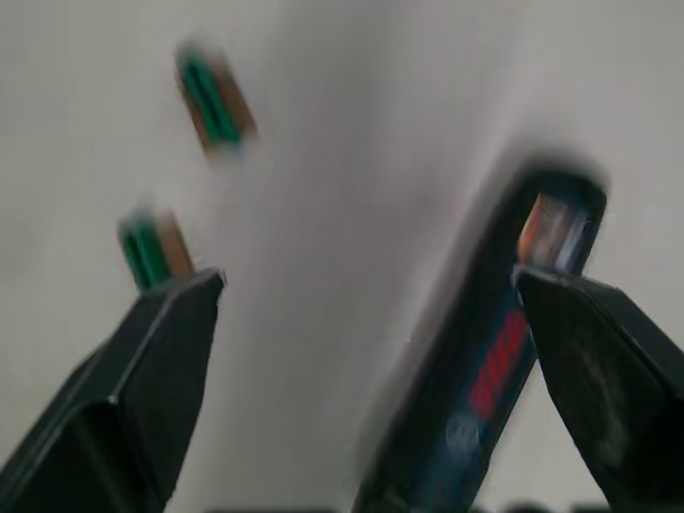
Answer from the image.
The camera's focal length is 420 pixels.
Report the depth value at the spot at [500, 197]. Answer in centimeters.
17.5 cm

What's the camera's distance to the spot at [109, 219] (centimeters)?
18.1 cm

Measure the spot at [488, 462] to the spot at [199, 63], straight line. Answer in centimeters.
20.3 cm

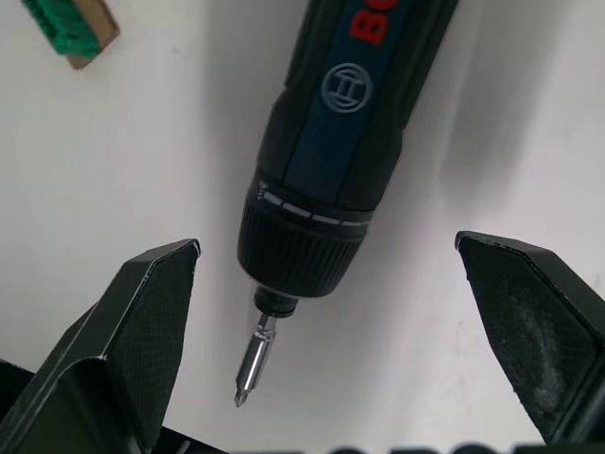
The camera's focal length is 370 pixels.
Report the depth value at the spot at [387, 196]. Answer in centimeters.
12.8 cm

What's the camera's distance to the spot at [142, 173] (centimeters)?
15.7 cm

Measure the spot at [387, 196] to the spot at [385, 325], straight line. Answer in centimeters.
5.2 cm

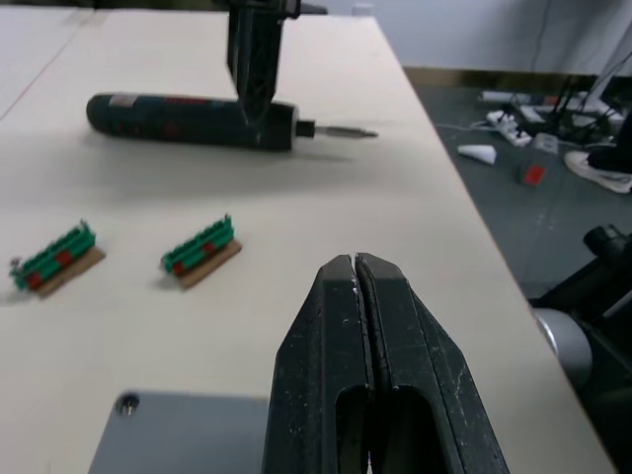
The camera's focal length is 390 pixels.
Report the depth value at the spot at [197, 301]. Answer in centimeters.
20.7 cm

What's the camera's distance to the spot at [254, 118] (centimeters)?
26.1 cm

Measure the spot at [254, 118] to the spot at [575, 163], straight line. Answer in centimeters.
137.4 cm

